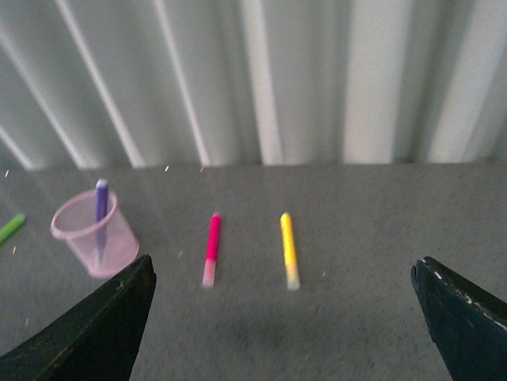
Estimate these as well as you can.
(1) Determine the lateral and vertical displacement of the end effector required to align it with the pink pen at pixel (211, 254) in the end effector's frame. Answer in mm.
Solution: Aligning the claw with the pink pen at pixel (211, 254) in the gripper's own frame takes 71 mm to the left and 240 mm down.
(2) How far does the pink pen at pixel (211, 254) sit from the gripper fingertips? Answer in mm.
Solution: The fingertips are 378 mm from the pink pen at pixel (211, 254).
